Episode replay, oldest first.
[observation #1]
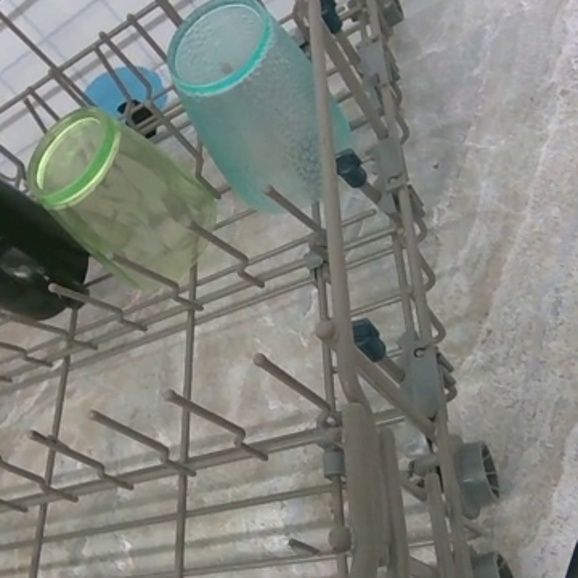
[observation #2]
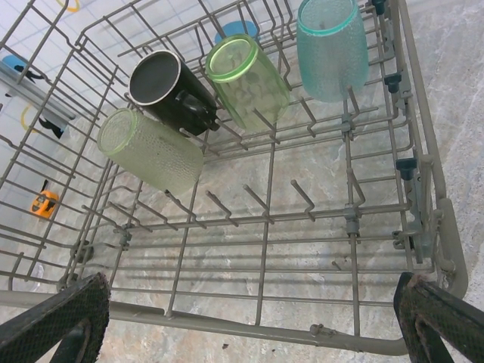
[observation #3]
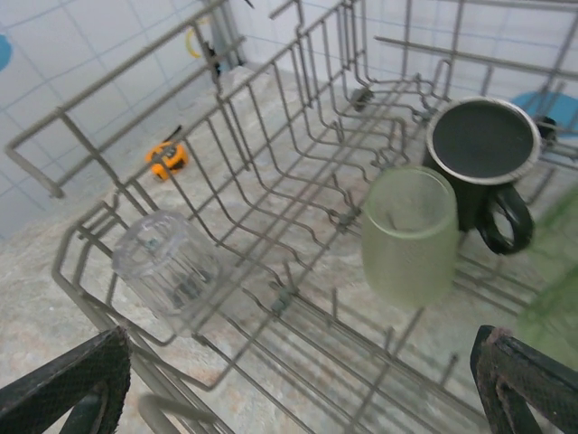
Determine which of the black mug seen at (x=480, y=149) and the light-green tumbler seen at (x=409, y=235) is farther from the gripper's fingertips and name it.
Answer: black mug
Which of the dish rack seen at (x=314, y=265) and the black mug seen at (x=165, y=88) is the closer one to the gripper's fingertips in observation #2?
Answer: dish rack
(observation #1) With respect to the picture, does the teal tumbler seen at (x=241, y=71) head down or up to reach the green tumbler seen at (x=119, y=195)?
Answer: down
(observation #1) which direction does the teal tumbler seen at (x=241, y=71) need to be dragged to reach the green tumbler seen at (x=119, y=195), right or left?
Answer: left
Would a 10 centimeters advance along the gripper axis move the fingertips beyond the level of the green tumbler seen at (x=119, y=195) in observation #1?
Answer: no
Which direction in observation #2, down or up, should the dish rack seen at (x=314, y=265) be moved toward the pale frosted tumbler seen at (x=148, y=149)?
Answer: up
